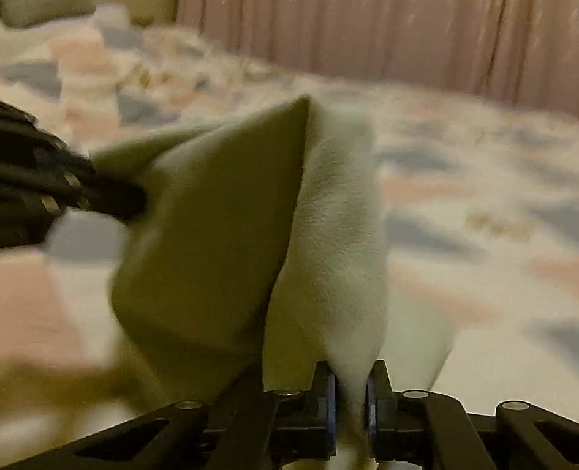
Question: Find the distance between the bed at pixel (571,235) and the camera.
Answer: 47.4 centimeters

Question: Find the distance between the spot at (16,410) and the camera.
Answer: 22.4 centimeters

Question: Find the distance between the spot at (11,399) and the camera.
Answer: 22.9 centimeters

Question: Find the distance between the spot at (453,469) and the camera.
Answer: 5.9 centimeters

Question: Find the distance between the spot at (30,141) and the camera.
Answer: 14.4 centimeters

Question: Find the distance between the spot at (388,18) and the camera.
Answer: 172.9 centimeters

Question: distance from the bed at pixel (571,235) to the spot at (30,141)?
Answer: 54.3 centimeters

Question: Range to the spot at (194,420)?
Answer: 8.0 centimeters

